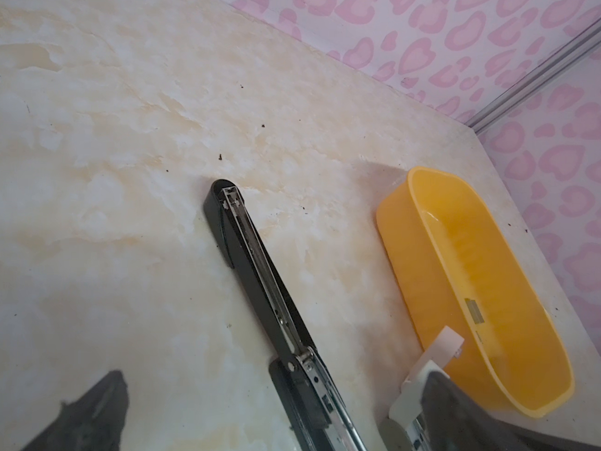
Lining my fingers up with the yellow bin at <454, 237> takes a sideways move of 265 mm to the right.
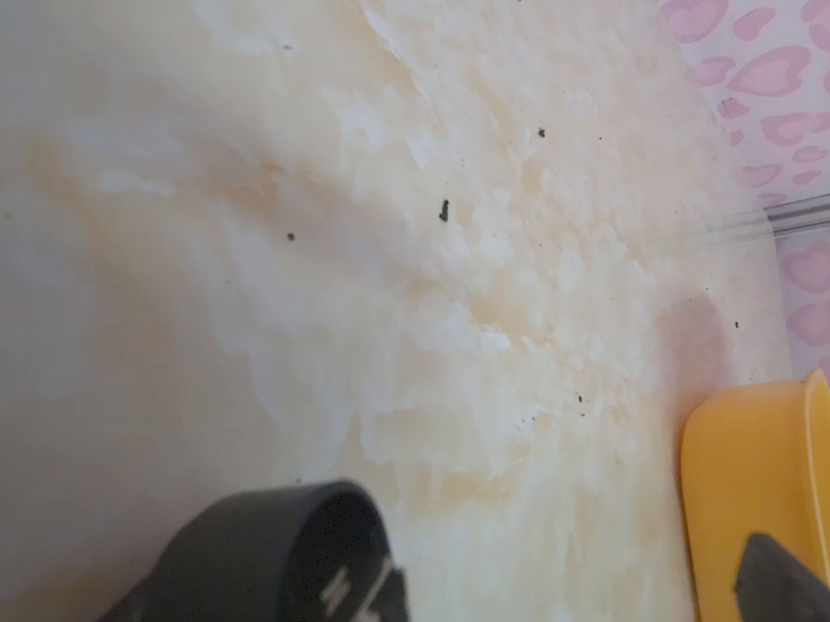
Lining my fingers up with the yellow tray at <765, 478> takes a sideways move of 142 mm to the right.
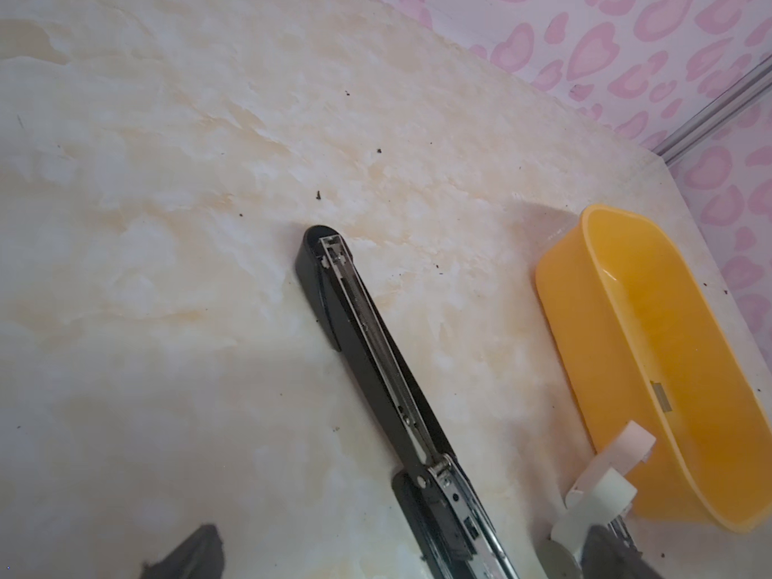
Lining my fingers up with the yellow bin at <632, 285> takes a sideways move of 257 mm to the right.
